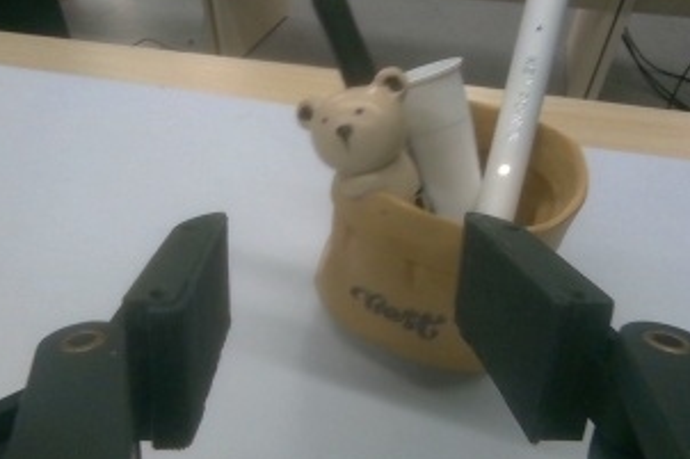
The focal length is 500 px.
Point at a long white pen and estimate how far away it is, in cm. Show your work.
Position in the image: (528, 69)
Opposite edges: (508, 73), (546, 82)
Apparent size = sqrt((546 - 508)^2 + (82 - 73)^2) = 39 px
True size ≈ 1.2 cm
Distance = focal length * true size / apparent size = 500 * 1.2 / 39 = 15.4 cm
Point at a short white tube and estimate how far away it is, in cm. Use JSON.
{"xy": [444, 131], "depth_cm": 16.3}
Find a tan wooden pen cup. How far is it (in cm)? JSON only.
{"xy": [439, 275], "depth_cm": 15.1}
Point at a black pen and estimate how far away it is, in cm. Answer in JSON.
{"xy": [339, 21], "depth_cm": 16.1}
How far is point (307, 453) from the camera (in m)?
0.169
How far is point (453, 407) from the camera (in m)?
0.179
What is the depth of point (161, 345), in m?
0.070
